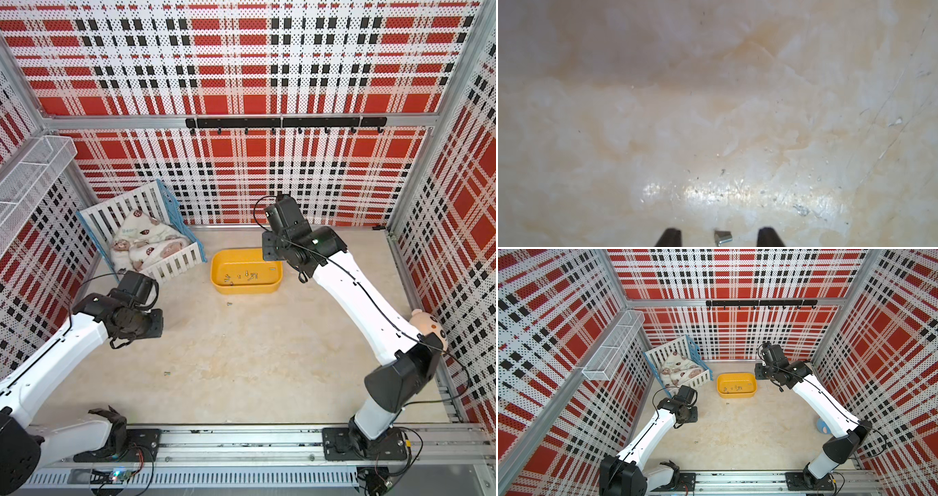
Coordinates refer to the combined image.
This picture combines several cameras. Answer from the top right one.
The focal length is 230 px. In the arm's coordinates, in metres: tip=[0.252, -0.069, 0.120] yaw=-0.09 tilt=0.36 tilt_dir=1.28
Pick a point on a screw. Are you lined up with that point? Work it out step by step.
Screw: at (726, 239)
Where the gripper would land: (706, 157)
Error right in the picture ≈ 0.018 m
Error up in the picture ≈ -0.076 m
Picture right, in the arm's axes = (cos(yaw), sin(yaw)) = (cos(-0.09), sin(-0.09)) = (0.996, -0.090)
Picture up, in the arm's axes = (-sin(yaw), cos(yaw)) = (0.090, 0.996)
Move = error right × picture right + error up × picture up = 0.018 × (0.996, -0.090) + (-0.076) × (0.090, 0.996) = (0.011, -0.077) m
New position = tip + move = (0.252, -0.069) + (0.011, -0.077) = (0.263, -0.146) m
Length of the move = √(0.011² + (-0.077)²) = 0.078 m
Lined up (within 0.02 m)? 0.078 ≥ 0.02, so no
